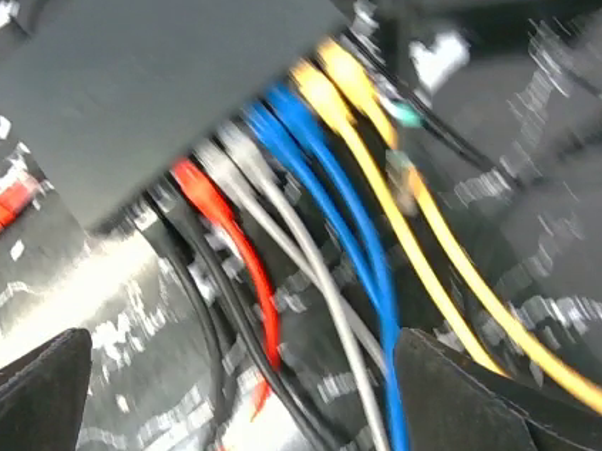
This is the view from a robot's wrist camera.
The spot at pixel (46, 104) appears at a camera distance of 272 millimetres.
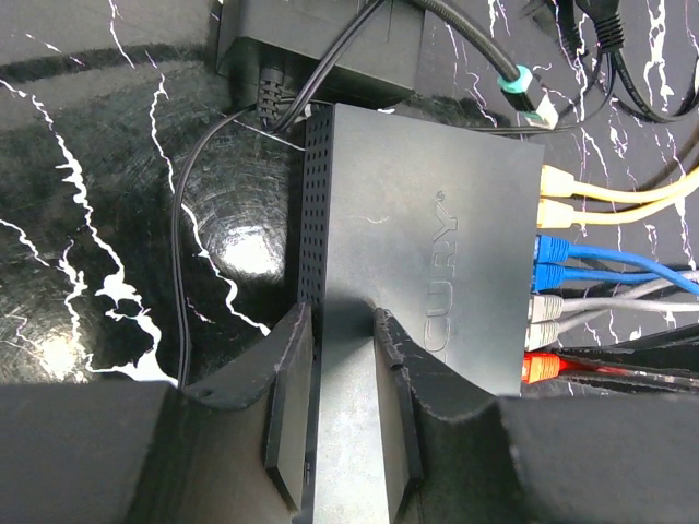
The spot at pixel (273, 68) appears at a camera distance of 125 millimetres.
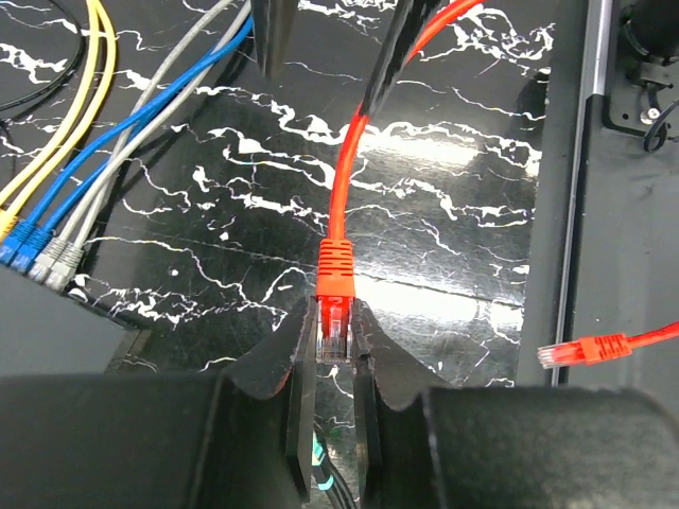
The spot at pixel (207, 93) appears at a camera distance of 357 millimetres.
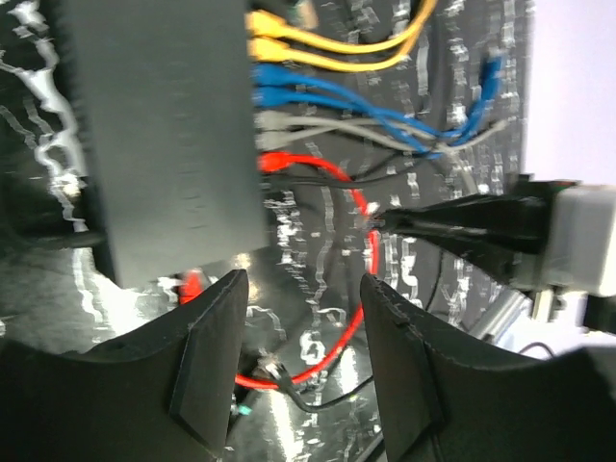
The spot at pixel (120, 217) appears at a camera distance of 192 millimetres.
